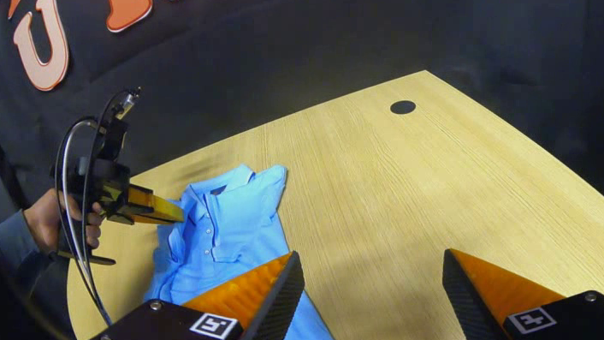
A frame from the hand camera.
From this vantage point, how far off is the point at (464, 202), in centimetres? Close to 29.7 centimetres.
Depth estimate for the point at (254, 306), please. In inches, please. It's 4.0 inches away.
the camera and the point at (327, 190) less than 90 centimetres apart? yes
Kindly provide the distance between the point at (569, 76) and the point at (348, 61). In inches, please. Around 22.0 inches.
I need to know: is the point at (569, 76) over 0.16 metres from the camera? yes
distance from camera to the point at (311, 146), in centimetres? The camera is 51.0 centimetres from the point at (311, 146).
